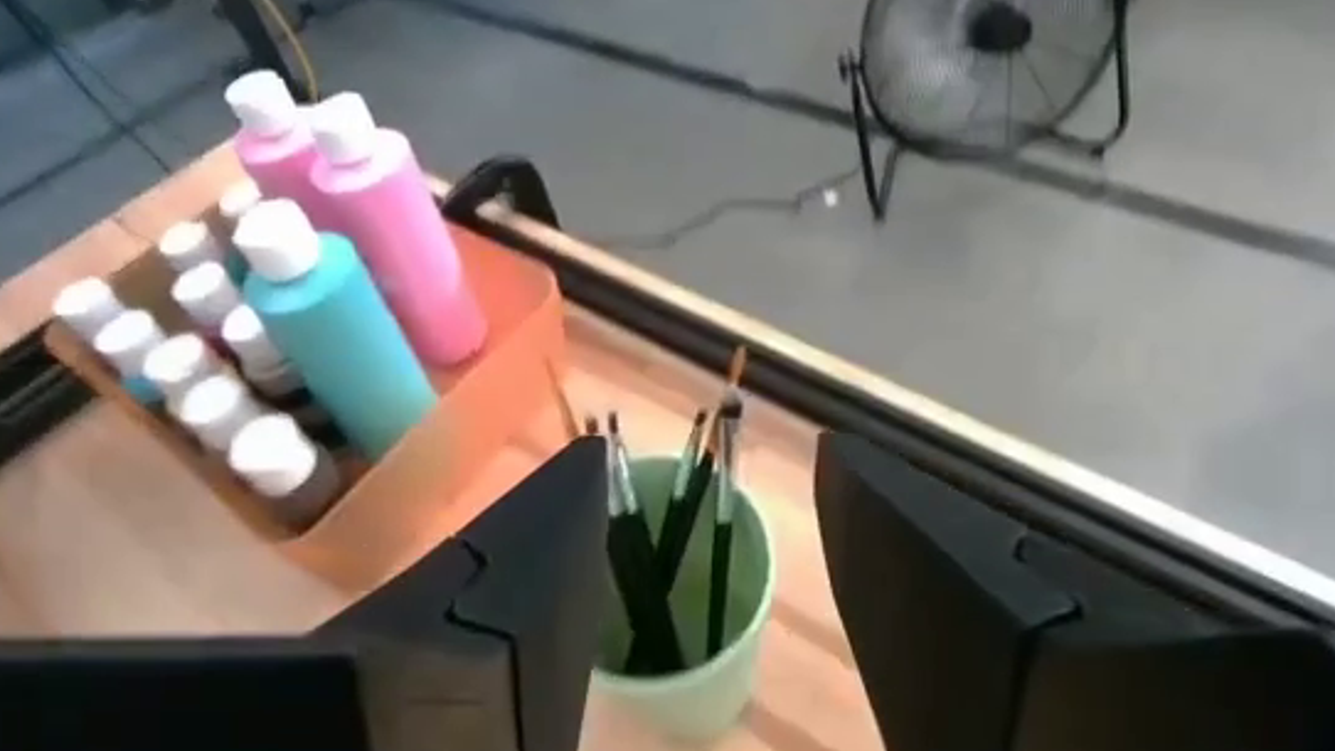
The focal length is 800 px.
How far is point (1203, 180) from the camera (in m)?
1.662
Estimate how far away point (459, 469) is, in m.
0.404
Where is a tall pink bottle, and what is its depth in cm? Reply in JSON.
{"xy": [368, 176], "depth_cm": 37.8}
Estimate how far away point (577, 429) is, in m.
0.430
